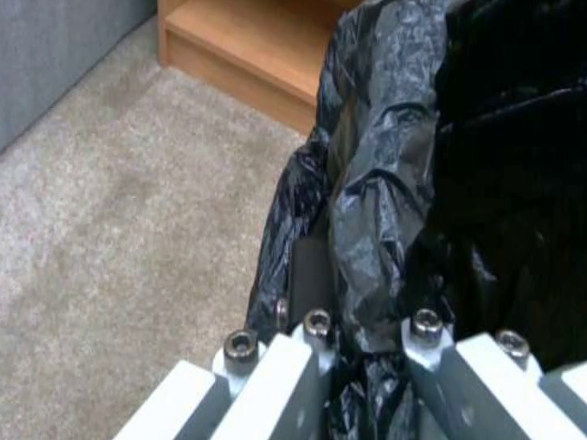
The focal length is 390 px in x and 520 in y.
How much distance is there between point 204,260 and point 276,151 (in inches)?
7.94

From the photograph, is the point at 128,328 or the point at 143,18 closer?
the point at 128,328

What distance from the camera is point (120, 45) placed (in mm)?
682

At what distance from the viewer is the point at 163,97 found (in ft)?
2.10

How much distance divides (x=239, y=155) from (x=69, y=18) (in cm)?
26.8

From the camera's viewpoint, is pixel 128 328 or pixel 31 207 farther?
pixel 31 207

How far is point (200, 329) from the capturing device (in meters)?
0.44

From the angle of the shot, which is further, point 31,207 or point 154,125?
point 154,125

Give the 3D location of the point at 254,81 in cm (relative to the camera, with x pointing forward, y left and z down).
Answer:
(65.2, 6.3, -17.2)

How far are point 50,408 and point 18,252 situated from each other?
15.1 centimetres

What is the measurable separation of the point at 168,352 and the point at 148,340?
0.079 ft

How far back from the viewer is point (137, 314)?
0.44 metres

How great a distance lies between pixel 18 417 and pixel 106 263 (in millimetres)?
144

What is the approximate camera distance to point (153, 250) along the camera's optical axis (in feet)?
1.59

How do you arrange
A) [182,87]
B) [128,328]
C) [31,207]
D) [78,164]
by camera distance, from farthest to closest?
[182,87] > [78,164] > [31,207] > [128,328]

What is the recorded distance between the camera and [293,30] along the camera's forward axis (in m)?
0.72

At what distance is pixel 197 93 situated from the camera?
667 mm

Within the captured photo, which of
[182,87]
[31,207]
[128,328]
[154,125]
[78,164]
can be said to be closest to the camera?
[128,328]

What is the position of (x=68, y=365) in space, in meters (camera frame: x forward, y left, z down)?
(0.391, 0.221, 0.108)

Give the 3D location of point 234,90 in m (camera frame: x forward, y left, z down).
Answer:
(0.673, 0.099, -0.166)

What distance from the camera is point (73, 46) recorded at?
0.57m

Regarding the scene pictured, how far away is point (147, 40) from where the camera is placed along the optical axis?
0.71 metres

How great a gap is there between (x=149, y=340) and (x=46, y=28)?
1.111 feet
